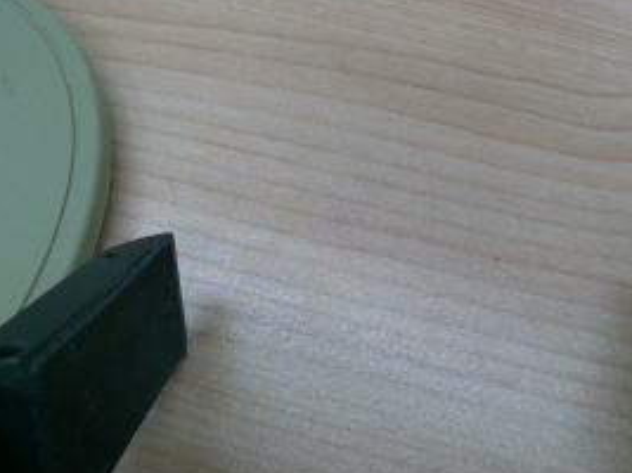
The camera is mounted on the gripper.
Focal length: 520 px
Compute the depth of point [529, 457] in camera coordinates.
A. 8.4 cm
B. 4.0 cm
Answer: A.
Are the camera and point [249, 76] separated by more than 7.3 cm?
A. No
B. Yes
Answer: B.
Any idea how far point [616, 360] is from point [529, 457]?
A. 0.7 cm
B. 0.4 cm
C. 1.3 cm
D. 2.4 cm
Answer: D.
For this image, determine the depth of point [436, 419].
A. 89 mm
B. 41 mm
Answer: A.
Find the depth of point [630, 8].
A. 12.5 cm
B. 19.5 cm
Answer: A.
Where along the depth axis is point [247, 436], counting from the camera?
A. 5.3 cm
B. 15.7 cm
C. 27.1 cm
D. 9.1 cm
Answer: D.
